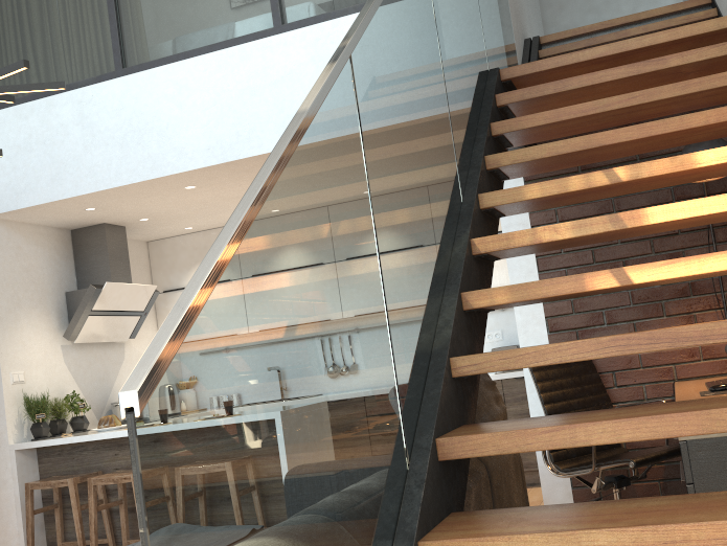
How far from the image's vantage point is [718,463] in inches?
107

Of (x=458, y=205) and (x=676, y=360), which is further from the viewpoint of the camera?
(x=676, y=360)

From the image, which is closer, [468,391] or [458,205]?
[468,391]

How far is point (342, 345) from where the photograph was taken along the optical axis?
1.74 m

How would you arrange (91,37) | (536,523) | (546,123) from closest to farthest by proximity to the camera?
(536,523)
(546,123)
(91,37)

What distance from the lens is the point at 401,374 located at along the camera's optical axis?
207cm

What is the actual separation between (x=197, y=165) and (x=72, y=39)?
4.34 ft

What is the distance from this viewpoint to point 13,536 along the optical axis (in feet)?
19.9

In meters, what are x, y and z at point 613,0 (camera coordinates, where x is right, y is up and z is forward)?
(2.40, 2.62, 9.05)

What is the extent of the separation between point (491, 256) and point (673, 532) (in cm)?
137

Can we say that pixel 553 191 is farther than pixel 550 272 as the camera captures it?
No

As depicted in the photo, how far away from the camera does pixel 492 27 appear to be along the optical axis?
448cm

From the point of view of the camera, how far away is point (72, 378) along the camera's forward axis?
687 centimetres

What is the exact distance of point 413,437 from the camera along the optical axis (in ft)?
6.83

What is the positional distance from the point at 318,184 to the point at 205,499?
2.49ft

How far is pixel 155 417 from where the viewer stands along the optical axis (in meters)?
1.08

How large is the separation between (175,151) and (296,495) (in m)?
4.65

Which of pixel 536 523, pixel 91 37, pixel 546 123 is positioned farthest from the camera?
pixel 91 37

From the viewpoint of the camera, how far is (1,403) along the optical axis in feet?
20.1

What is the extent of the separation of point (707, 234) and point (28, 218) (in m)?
4.46

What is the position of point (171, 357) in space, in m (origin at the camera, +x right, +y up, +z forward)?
(-0.23, -0.10, 1.12)

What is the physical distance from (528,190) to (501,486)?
1.06 metres

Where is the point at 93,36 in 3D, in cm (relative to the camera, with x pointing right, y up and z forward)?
(-178, 156, 610)
